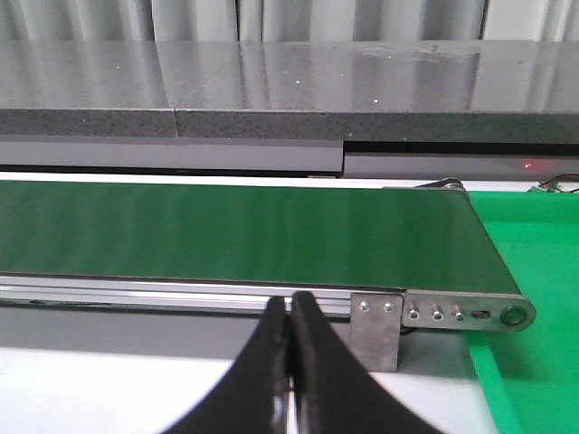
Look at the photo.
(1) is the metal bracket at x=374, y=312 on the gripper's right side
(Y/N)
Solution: Y
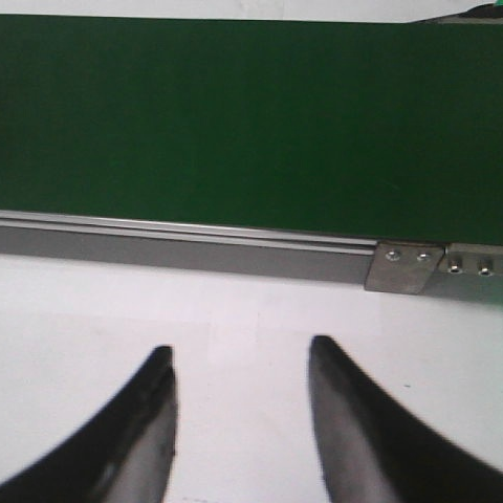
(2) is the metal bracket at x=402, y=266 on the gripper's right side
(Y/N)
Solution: Y
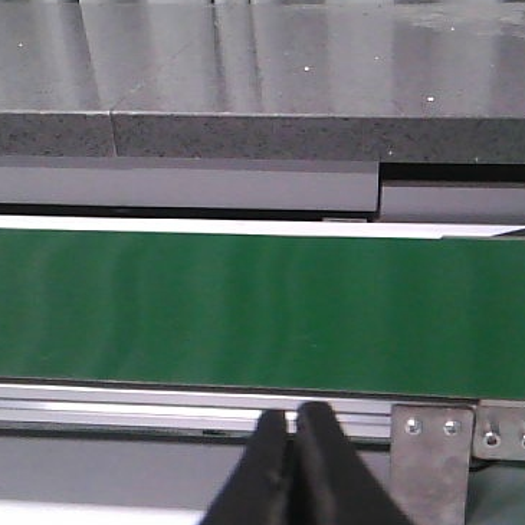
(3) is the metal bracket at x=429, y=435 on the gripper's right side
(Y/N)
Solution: Y
